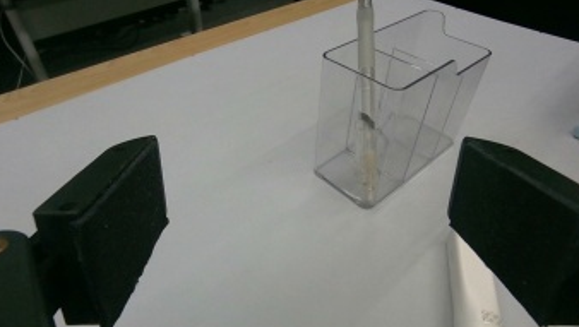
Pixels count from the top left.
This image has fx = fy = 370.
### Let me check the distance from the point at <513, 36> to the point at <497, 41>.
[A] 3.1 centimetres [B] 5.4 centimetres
[A] 3.1 centimetres

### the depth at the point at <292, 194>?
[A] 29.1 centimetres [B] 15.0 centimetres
[A] 29.1 centimetres

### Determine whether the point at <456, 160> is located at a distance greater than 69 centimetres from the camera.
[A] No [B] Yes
[A] No

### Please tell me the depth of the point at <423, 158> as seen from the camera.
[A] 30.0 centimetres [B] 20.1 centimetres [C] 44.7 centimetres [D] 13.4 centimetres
[A] 30.0 centimetres

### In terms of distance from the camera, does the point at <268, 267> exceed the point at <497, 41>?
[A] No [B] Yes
[A] No

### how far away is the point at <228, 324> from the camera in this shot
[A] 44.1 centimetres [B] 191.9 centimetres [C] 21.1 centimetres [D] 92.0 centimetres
[C] 21.1 centimetres

